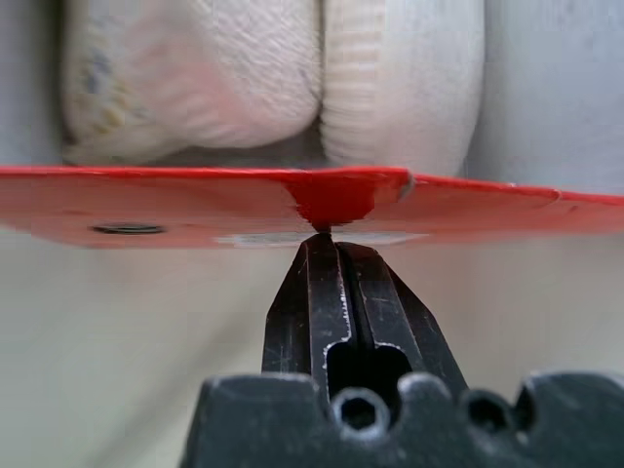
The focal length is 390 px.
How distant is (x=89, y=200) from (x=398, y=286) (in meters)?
0.058

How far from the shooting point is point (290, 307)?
0.069m

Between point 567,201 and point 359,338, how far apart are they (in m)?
0.047

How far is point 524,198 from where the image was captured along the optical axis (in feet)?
0.224

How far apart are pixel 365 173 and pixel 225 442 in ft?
0.130

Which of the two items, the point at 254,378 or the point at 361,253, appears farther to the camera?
the point at 361,253

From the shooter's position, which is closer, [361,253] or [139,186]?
[139,186]

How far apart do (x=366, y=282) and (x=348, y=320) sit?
1.1cm

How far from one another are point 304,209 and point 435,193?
0.024m

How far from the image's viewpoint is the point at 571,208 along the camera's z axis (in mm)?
77

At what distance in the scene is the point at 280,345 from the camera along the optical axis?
6.3cm

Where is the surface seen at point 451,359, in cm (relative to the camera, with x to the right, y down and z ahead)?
(2.3, 2.0, 6.1)

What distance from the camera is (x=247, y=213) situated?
0.078m

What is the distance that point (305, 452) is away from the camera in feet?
0.144

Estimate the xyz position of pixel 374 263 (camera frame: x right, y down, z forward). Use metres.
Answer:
(0.014, 0.006, 0.078)

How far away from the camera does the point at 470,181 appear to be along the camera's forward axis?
0.202 ft

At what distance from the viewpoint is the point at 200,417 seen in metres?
0.046

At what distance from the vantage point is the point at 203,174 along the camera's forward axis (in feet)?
0.184

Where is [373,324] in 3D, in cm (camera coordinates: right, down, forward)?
(1.1, 1.5, 6.4)

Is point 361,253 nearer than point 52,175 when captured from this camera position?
No
